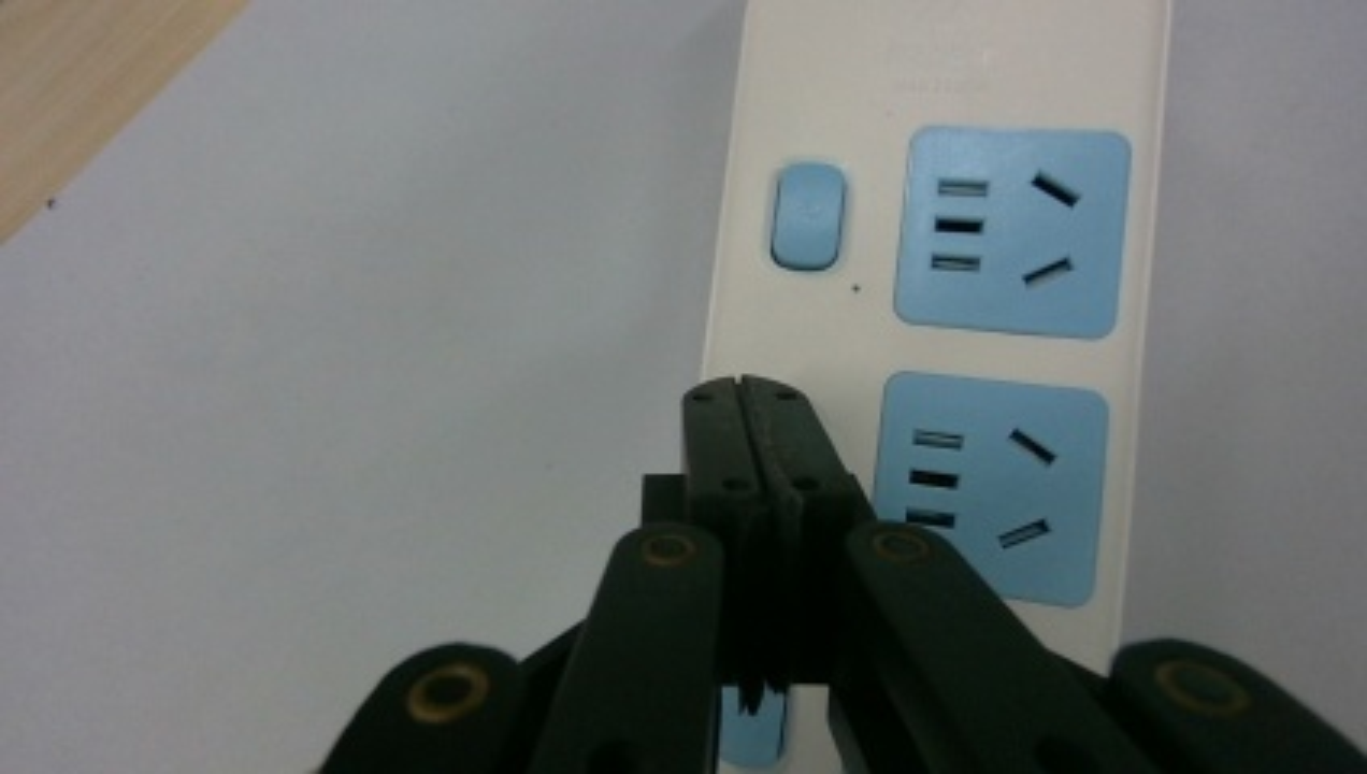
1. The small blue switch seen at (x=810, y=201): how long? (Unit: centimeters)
2
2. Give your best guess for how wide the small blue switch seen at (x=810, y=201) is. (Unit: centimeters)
1
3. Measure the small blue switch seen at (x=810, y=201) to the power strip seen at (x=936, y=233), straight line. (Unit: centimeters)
2
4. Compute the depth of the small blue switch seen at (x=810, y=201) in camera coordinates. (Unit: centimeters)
12
